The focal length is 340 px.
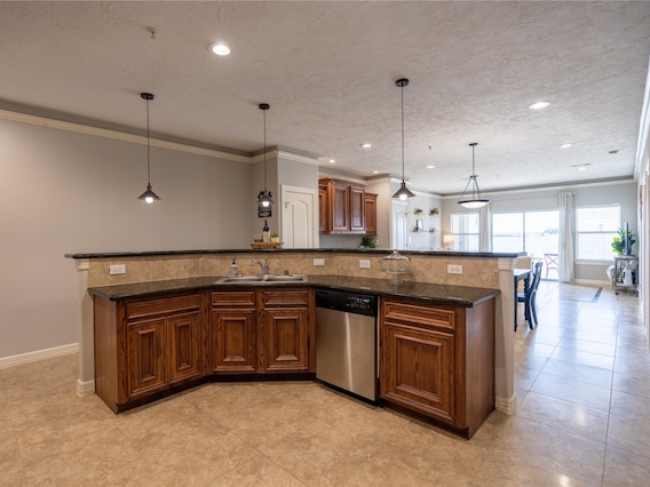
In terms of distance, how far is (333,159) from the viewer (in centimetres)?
627

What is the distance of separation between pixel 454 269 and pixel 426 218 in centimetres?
771

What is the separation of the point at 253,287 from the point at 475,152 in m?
4.63

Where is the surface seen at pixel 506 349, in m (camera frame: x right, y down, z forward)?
(1.38, 0.81, 2.66)

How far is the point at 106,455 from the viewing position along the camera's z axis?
2.07m

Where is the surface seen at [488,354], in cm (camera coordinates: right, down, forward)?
(121, 83, 259)

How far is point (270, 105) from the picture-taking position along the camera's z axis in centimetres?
368

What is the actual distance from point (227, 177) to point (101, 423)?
3770 mm

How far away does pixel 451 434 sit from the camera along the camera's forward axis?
2338 millimetres

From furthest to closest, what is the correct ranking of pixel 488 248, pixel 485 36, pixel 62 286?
pixel 488 248, pixel 62 286, pixel 485 36

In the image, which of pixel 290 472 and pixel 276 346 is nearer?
pixel 290 472

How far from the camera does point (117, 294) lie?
2529mm

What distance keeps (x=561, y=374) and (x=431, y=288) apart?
1745 mm

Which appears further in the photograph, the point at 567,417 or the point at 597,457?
the point at 567,417

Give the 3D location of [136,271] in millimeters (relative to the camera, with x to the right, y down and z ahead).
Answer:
(-1753, 259, 3110)

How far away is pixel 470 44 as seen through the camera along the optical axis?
2584mm

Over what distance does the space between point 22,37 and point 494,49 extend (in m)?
3.46

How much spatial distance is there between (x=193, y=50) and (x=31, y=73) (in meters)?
1.55

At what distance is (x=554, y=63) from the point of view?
2913 mm

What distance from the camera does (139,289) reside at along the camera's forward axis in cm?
272

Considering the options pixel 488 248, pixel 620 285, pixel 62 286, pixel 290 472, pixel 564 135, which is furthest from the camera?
pixel 488 248

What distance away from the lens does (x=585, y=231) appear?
9.12m

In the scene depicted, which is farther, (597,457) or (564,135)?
(564,135)
